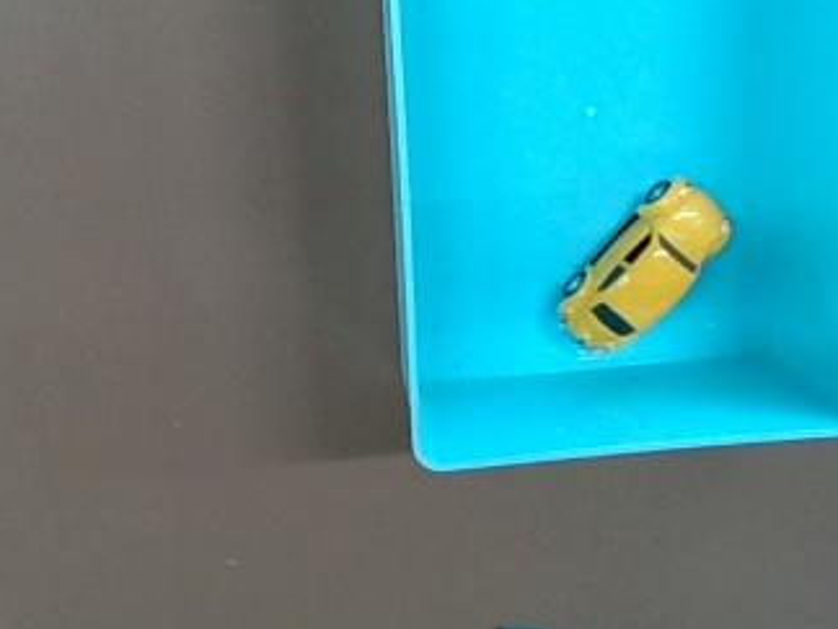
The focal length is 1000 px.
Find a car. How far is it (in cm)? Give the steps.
Location: (647, 265)
Endpoints: (580, 343), (709, 198)
Size in the image = √((709 - 580)² + (343 - 198)²) = 194 px
Physical size ≈ 10.5 cm
Depth = focal length · physical size / size in the image = 1000 · 10.5 / 194 = 54.1 cm
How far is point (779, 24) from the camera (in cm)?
54.5
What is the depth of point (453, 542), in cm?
62.2
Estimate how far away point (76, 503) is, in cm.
61.2
